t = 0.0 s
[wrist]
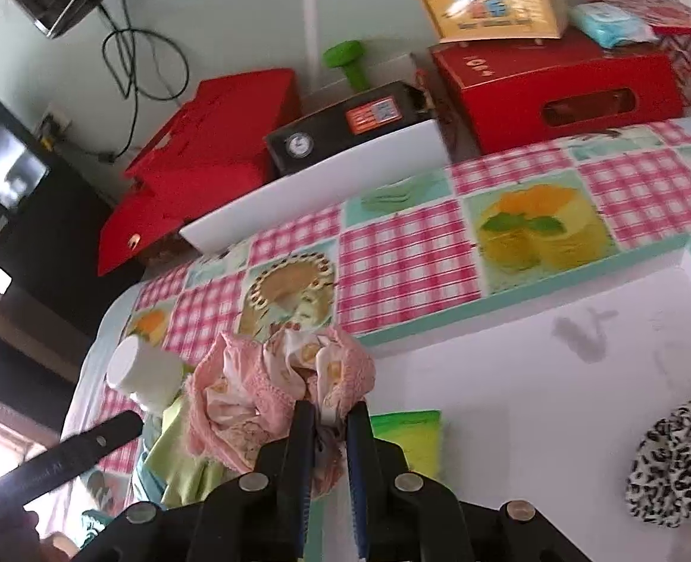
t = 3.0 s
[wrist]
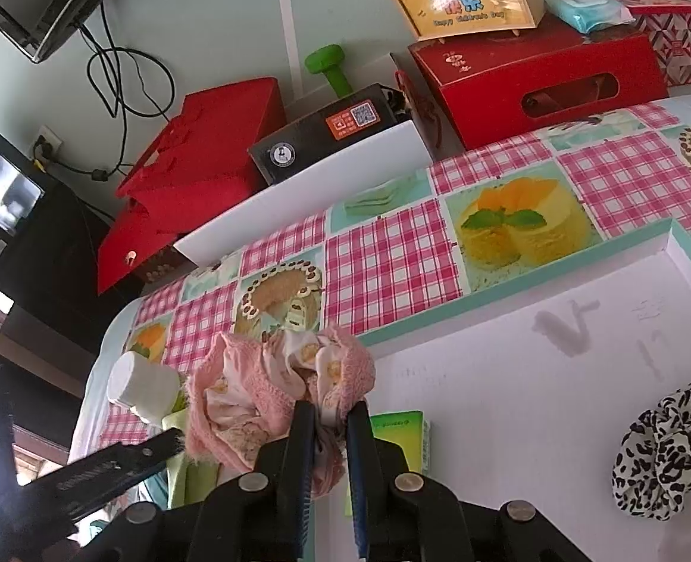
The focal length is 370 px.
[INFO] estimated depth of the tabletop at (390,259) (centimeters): 31.8
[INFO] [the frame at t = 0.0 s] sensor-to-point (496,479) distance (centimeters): 17.1
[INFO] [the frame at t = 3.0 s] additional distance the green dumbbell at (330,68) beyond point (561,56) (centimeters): 23.3
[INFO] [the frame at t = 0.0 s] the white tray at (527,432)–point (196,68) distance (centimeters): 77.3
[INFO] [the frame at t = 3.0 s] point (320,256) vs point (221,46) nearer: point (320,256)
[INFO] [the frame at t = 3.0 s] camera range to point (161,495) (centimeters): 23.0
